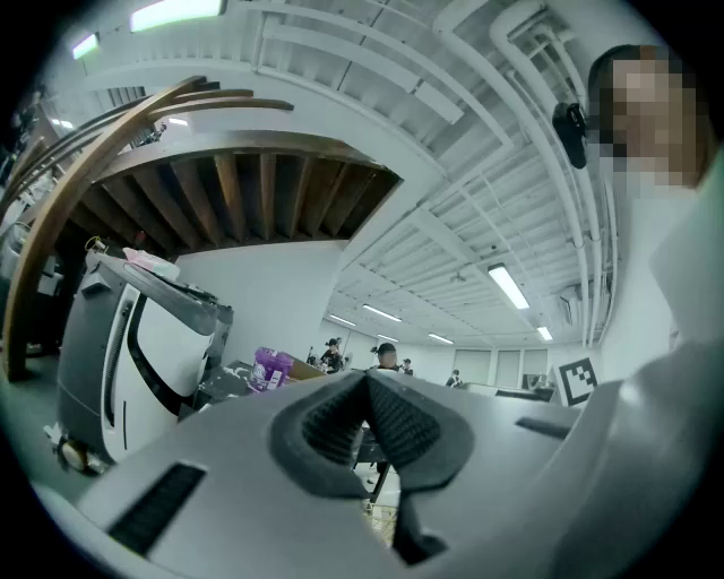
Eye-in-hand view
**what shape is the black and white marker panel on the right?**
It's roughly square, tilted a little in this view.

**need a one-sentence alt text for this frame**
Fisheye view from a gripper in a white-ceilinged workspace, with a wooden staircase at left, people in the background and a person with a pixelated face at right.

**depth of the spot at 269,368
Measure in feet. Just the number.**
1.9

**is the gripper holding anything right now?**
No, there's nothing visible held between the dark textured fingers.

